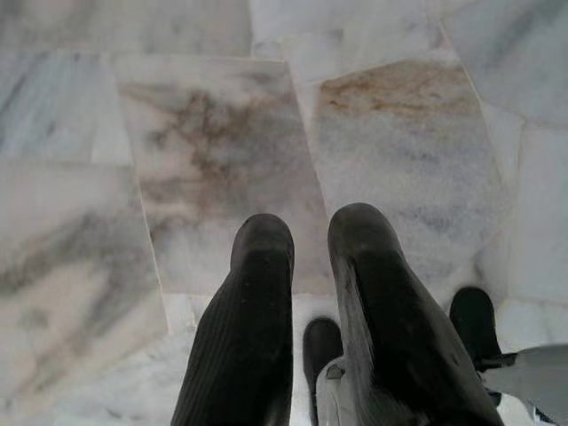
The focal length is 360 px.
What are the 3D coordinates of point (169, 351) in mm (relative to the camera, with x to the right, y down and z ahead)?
(-210, 240, 630)

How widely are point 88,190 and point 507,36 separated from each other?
32.23 inches

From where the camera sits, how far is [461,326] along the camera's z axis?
23.58 inches

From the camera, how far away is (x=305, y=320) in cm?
63.2

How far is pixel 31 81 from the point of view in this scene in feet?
2.183

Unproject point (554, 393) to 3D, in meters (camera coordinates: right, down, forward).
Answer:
(0.303, 0.204, 0.411)

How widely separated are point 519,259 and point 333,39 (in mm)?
519

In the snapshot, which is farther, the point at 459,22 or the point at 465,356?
the point at 459,22

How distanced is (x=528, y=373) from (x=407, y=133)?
1.335ft

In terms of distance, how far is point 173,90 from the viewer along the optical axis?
2.157 feet

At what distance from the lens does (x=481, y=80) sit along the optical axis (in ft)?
2.146

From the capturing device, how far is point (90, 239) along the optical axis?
25.26 inches

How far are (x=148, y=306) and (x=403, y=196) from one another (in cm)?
49.2

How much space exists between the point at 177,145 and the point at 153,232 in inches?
6.44

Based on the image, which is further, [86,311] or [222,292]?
[86,311]

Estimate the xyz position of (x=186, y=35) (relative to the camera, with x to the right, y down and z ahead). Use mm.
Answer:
(-190, -335, 664)

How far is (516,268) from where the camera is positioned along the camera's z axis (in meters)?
0.632

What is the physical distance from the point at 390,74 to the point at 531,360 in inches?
19.78

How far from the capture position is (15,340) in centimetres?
63.8

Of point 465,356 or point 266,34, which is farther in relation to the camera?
point 266,34

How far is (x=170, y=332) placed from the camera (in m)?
0.631
